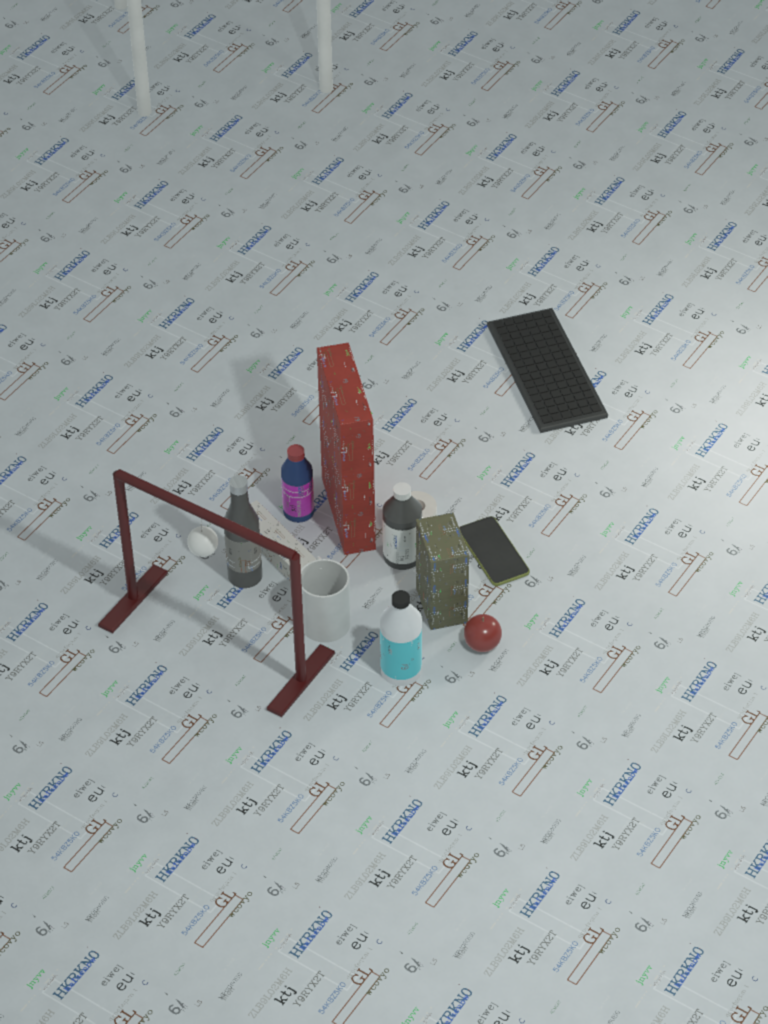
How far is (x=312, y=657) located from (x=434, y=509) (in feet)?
1.275

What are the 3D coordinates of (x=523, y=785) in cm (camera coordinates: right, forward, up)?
(22.2, 406.8, -43.5)

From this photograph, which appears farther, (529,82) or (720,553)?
(529,82)

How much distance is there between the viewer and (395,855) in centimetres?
397.8

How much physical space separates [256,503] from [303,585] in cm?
24.1

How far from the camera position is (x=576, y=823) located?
4.016m

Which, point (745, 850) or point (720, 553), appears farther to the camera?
point (720, 553)

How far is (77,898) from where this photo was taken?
3.928 metres

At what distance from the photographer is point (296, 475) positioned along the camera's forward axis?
14.390ft

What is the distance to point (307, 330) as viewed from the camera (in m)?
4.806

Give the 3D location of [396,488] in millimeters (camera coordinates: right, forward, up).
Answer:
(21, 4291, 39)

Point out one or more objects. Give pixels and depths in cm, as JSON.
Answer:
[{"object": "box", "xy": [442, 571], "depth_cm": 419.2}]

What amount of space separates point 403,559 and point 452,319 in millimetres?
643

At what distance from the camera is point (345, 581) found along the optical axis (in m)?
4.255

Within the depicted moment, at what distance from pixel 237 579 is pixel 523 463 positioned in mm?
577

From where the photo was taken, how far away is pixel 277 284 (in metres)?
4.896

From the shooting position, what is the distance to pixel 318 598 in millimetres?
4197

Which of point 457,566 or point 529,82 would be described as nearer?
point 457,566
